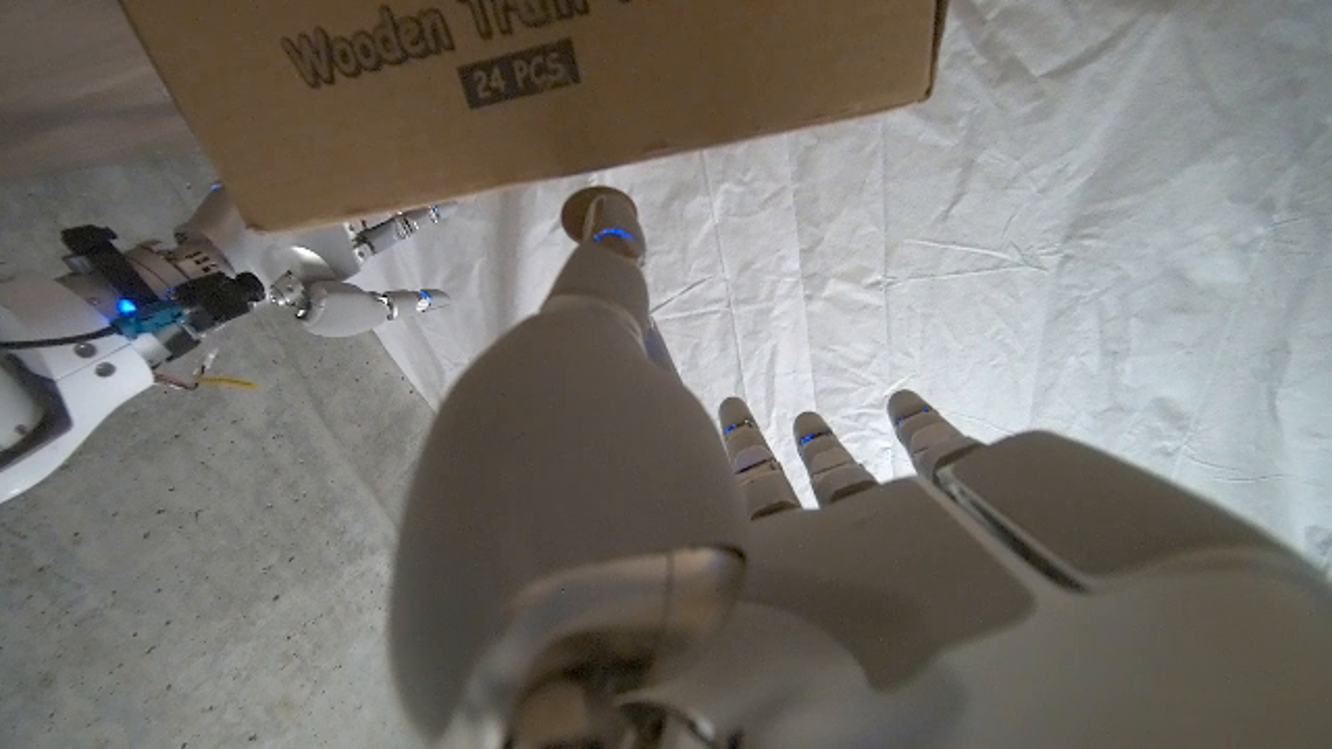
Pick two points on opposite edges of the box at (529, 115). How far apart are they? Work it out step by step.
True size ≈ 18.4 cm
Opposite edges: (184, 115), (856, 115)
Size in the image = 856 − 184 = 672 px
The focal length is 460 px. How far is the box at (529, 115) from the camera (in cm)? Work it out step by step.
Distance from the camera = focal length × true size ÷ size in the image = 460 × 18.4 ÷ 672 = 12.6 cm
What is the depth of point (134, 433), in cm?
61.1
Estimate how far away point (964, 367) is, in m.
0.708
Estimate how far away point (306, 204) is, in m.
0.139
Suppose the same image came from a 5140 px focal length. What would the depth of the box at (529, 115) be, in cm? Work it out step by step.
Distance from the camera = focal length × true size ÷ size in the image = 5140 × 18.4 ÷ 672 = 140.7 cm
